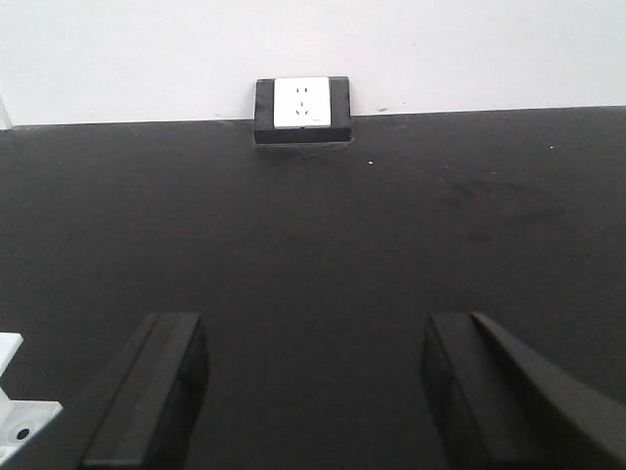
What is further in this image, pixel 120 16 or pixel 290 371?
pixel 120 16

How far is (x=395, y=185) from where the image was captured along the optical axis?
64.3 cm

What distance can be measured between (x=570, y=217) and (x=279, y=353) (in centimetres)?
37.8

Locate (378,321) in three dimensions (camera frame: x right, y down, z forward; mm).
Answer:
(60, 98, 456)

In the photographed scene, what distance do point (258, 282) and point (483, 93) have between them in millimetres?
513

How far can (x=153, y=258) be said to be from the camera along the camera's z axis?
0.543 meters

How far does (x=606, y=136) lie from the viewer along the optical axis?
0.721 m

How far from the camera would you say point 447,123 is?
77.5 cm

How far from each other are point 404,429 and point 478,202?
32.5cm

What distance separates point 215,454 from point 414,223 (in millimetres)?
332

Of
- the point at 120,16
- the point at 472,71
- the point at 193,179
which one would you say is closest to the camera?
the point at 193,179

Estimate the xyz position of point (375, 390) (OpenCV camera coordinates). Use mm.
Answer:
(50, 141, 399)

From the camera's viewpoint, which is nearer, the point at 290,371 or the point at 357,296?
the point at 290,371

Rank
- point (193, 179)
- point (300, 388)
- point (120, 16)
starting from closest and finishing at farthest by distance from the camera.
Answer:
1. point (300, 388)
2. point (193, 179)
3. point (120, 16)

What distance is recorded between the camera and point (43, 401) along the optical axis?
391 millimetres

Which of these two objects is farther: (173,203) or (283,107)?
(283,107)

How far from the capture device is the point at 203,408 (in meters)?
0.391

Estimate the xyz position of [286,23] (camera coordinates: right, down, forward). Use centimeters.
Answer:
(-4.1, -28.9, 72.4)

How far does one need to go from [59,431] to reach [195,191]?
1.936 feet

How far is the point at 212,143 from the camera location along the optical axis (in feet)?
2.471

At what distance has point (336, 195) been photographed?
2.067ft

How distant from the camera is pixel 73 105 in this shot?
80.4 cm

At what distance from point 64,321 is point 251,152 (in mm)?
357
